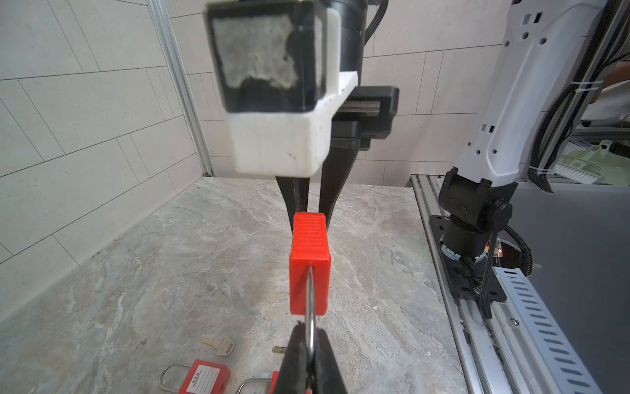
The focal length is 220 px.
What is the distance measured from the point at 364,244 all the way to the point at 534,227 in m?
0.350

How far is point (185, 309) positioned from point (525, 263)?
58.0 cm

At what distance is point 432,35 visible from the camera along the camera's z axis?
0.513 m

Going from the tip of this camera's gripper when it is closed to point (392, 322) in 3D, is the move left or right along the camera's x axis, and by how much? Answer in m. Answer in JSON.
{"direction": "right", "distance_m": 0.132}

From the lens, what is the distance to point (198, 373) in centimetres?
27.2

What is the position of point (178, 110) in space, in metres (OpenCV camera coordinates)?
(-0.412, -0.305, 0.723)

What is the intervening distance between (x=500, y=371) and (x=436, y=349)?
6.8 centimetres

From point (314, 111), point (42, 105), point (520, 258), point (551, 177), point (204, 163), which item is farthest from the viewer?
point (204, 163)

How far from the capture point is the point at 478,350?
0.283 m

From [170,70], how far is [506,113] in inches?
32.82

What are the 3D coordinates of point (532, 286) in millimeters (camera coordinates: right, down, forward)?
(362, 112, 346)

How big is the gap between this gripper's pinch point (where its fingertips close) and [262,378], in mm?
243

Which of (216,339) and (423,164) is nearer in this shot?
(216,339)

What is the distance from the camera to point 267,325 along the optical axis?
33.6cm

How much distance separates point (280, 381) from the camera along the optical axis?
2.43 inches

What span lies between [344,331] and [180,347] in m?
0.239

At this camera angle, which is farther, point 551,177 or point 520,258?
point 551,177

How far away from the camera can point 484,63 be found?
51.4cm

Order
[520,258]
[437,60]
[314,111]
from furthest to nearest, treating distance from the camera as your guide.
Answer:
[437,60]
[520,258]
[314,111]

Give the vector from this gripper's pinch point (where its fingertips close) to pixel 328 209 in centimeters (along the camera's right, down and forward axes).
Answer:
(1.8, -5.0, 6.4)

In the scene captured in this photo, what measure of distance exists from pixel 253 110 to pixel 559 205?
73.7 centimetres

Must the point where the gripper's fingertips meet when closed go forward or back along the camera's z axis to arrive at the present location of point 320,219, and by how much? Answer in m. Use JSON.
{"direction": "forward", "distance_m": 0.043}

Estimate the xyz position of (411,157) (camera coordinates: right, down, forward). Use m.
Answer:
(0.323, -0.146, 0.658)

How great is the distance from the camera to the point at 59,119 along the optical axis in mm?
456

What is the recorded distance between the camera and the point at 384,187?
637mm

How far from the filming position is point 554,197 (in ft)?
1.711

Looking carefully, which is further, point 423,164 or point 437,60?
point 423,164
